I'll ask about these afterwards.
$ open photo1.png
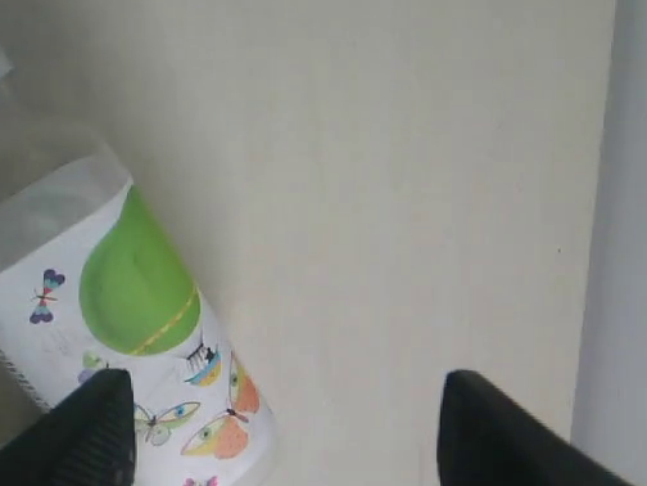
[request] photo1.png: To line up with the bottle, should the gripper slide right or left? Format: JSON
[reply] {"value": "left"}
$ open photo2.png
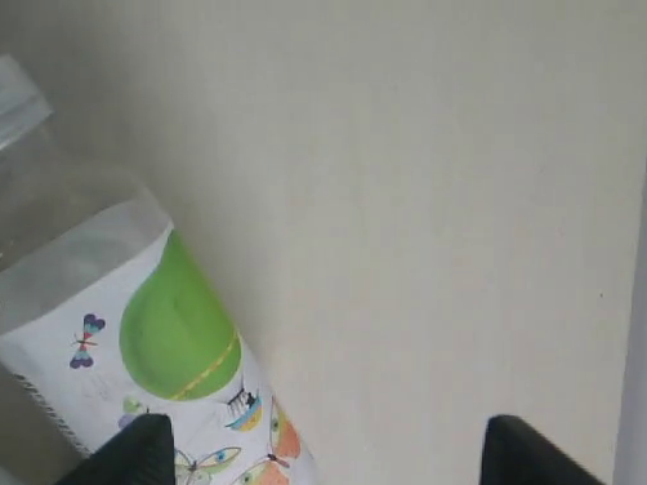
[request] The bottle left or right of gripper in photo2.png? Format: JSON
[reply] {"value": "left"}
